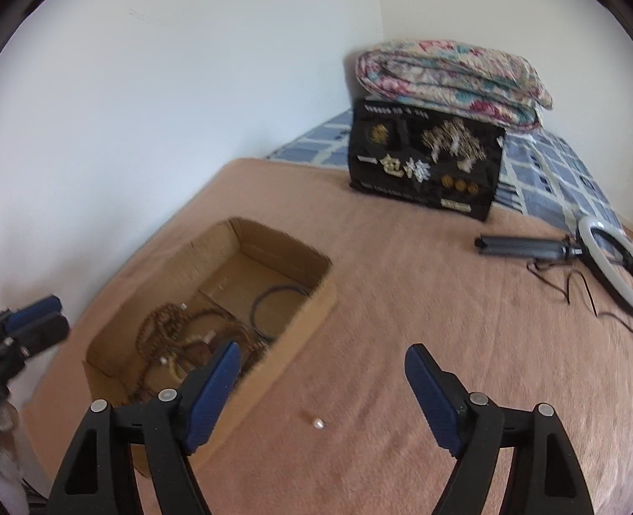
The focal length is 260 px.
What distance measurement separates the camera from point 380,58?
720 mm

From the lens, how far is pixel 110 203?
34.1 cm

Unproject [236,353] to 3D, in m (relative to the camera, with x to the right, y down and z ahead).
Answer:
(-0.035, 0.041, 0.104)

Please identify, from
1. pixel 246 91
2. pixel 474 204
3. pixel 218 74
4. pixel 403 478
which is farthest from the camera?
pixel 246 91

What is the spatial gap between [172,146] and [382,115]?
0.38 metres

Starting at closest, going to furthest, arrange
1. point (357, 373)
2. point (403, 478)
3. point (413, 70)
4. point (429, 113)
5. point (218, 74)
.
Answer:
1. point (403, 478)
2. point (357, 373)
3. point (429, 113)
4. point (218, 74)
5. point (413, 70)

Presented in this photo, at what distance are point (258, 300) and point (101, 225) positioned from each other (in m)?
0.33

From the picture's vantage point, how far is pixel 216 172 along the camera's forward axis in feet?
1.75

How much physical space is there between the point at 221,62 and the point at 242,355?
22.55 inches

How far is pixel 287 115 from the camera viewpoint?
66.0 centimetres

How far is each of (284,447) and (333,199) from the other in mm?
353

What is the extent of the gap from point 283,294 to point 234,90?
49.2cm

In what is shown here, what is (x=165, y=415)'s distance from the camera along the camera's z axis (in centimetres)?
5.8

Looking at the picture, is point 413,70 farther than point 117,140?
Yes

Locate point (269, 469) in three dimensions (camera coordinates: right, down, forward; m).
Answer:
(-0.041, 0.176, 0.162)

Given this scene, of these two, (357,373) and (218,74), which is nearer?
(357,373)

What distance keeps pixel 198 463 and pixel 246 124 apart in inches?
25.19

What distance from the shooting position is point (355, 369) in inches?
8.71

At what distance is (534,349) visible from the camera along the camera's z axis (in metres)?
0.19

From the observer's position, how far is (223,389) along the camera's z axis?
0.09 metres

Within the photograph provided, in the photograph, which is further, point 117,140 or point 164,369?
point 117,140

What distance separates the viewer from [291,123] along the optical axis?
687 millimetres

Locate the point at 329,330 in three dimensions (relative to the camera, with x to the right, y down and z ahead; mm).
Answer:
(13, 73, 255)
